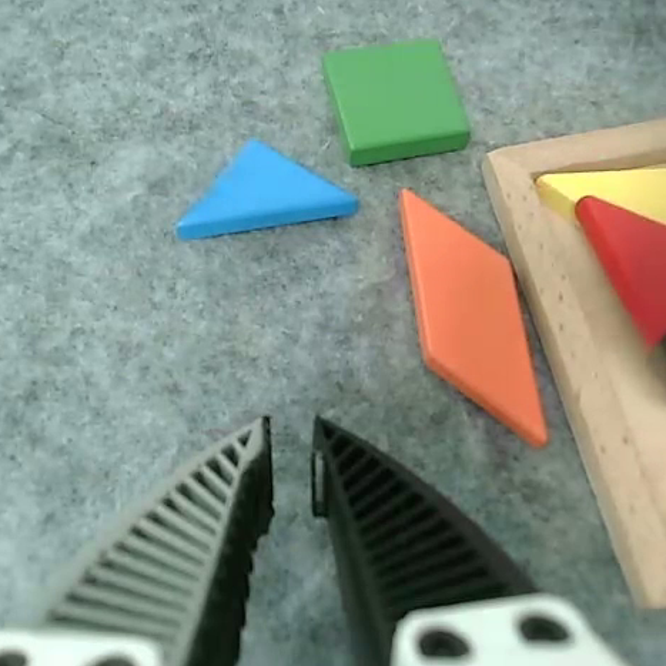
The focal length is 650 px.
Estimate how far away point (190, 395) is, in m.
0.154
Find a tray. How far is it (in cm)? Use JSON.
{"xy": [561, 321], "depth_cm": 15.4}
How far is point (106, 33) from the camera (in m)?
0.187
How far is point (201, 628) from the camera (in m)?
0.080
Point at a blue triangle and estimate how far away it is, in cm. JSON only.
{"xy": [263, 193], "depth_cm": 16.4}
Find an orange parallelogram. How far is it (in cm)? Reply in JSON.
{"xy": [468, 313], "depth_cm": 15.4}
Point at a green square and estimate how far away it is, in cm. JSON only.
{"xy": [394, 99], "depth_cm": 17.5}
